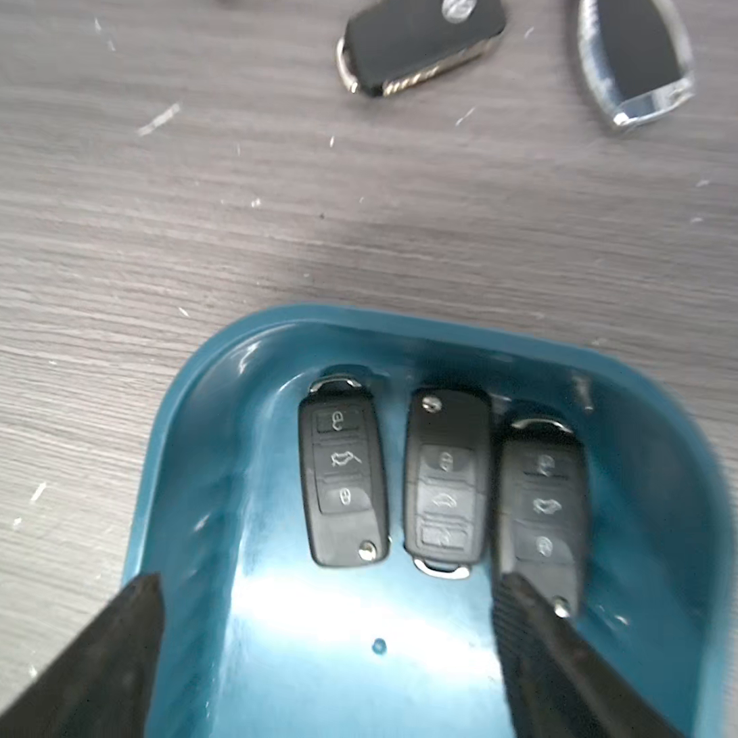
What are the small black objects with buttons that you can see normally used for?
They are car key fobs, normally used for locking and unlocking a car.
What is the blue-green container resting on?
The container is resting on a grey surface with a wood-grain pattern.
How distant is the teal storage box at (202, 490) from the gripper fingertips?
8.9 cm
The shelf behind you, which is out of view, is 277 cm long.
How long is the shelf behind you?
The shelf behind me is 277 cm long.
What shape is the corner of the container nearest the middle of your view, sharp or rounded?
The corner of the container is rounded.
